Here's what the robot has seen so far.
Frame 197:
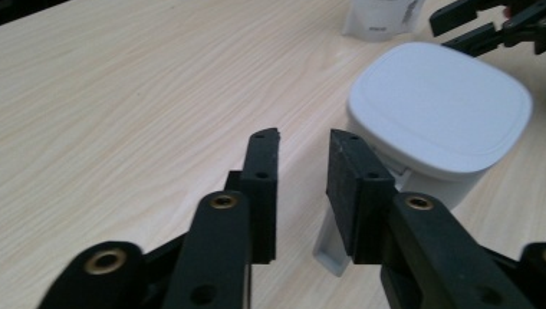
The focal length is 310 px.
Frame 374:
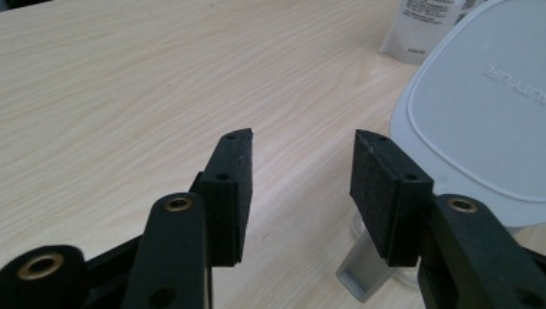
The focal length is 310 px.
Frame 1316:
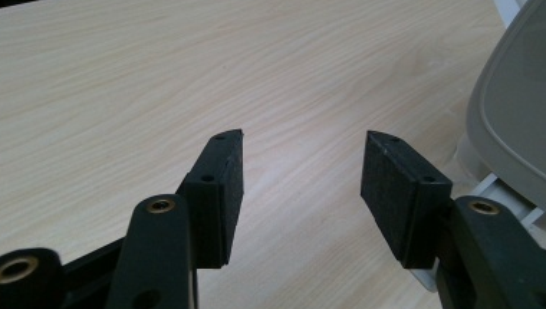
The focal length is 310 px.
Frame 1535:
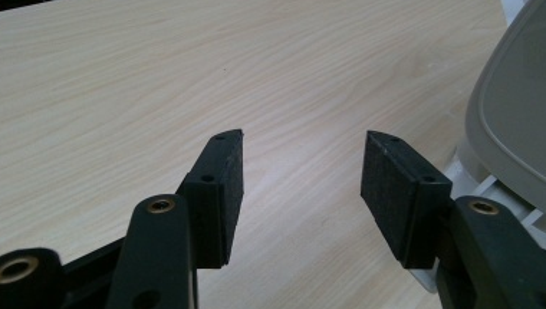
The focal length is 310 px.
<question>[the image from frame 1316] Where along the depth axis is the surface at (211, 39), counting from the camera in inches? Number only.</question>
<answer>13.6</answer>
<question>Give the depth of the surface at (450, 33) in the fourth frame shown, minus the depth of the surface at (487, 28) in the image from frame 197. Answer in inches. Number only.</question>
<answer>5.0</answer>
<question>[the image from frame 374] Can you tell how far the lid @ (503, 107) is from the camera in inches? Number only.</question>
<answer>5.5</answer>
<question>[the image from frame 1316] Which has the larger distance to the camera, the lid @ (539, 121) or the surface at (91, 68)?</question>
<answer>surface at (91, 68)</answer>
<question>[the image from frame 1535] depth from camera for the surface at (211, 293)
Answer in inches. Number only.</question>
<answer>7.1</answer>
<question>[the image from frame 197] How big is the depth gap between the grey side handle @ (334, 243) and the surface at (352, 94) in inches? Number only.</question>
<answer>1.2</answer>
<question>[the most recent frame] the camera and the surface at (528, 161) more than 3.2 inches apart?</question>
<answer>yes</answer>
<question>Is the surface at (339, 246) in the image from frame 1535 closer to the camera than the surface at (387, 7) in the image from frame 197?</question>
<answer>yes</answer>
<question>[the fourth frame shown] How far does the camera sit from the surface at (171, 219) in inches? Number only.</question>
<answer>2.8</answer>
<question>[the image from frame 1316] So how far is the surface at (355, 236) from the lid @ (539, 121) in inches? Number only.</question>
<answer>4.9</answer>
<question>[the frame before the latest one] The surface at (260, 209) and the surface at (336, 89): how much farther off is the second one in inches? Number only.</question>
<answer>3.4</answer>
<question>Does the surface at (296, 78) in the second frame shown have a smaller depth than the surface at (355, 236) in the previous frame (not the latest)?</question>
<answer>no</answer>
